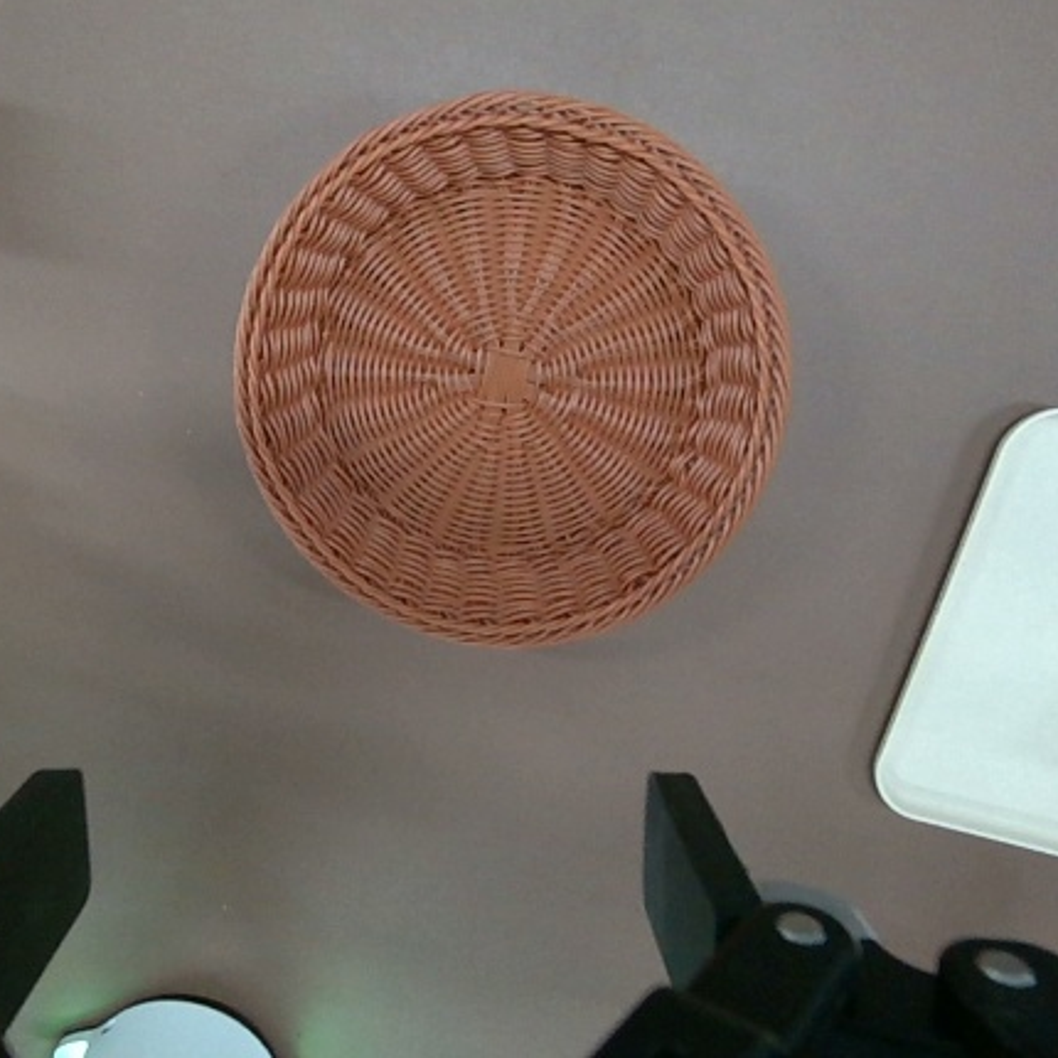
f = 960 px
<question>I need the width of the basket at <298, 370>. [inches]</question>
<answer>11.4 in</answer>
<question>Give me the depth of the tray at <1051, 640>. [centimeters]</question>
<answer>56.5 cm</answer>
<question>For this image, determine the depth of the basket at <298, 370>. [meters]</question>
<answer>0.542 m</answer>
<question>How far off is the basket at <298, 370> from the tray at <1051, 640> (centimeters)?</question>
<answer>47.3 cm</answer>
